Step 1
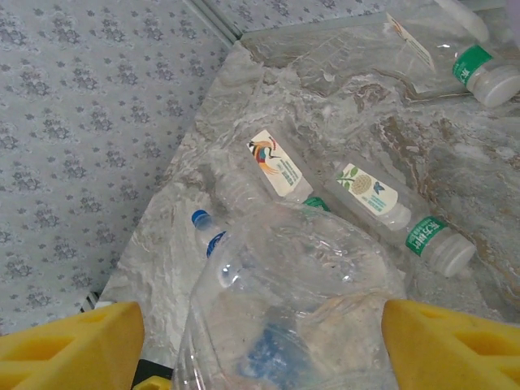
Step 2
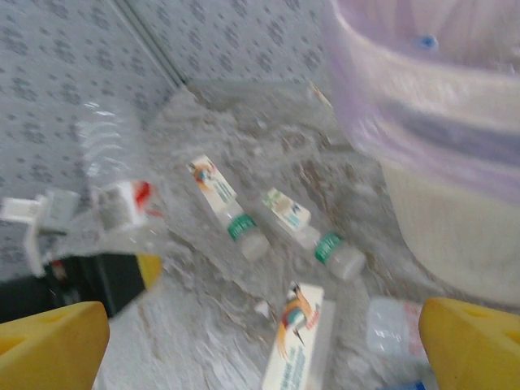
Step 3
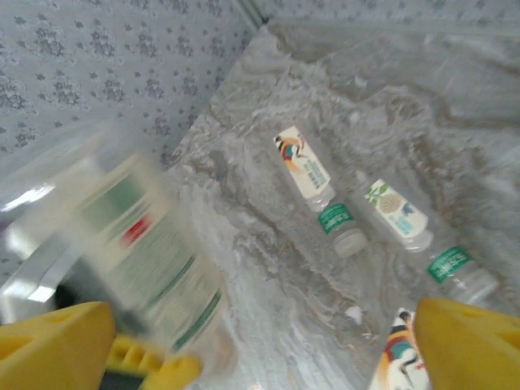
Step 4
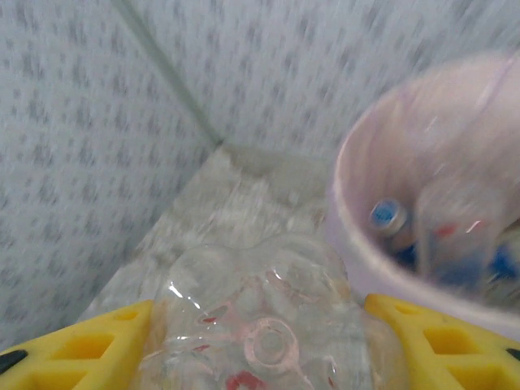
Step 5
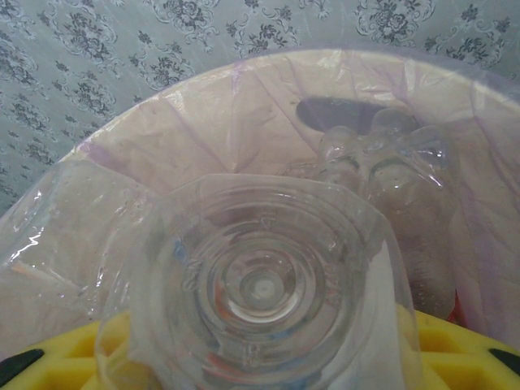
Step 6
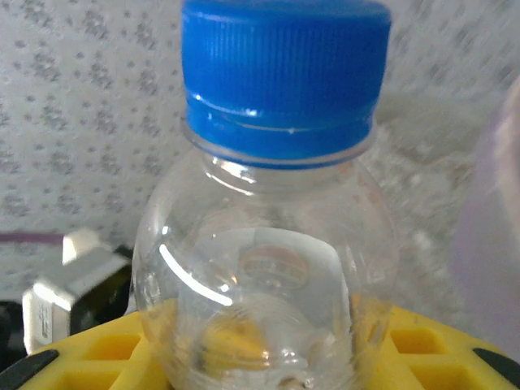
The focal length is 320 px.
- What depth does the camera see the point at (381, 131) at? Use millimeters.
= 612
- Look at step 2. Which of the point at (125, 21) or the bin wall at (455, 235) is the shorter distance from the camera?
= bin wall at (455, 235)
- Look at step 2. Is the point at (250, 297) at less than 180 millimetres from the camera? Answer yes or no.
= No.
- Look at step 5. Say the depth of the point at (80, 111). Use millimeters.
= 409
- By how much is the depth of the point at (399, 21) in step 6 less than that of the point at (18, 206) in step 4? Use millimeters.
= 87
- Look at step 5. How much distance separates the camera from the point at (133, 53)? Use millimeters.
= 331
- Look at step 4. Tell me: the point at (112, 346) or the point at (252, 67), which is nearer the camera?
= point at (112, 346)
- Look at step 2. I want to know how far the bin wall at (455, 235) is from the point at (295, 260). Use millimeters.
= 215
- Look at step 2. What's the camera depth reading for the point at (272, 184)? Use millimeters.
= 531
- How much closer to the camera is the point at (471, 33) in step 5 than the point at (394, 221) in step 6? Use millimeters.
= 197
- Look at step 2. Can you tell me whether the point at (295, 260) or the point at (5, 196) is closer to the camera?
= point at (295, 260)
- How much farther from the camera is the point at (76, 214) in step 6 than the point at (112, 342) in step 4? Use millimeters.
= 589
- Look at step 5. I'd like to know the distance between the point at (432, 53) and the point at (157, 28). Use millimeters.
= 263
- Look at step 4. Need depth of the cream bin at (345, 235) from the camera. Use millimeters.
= 274
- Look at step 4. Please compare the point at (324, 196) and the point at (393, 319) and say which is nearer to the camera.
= point at (393, 319)
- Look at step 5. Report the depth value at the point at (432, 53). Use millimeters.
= 296
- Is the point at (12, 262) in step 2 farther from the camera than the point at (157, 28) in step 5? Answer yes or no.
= Yes.
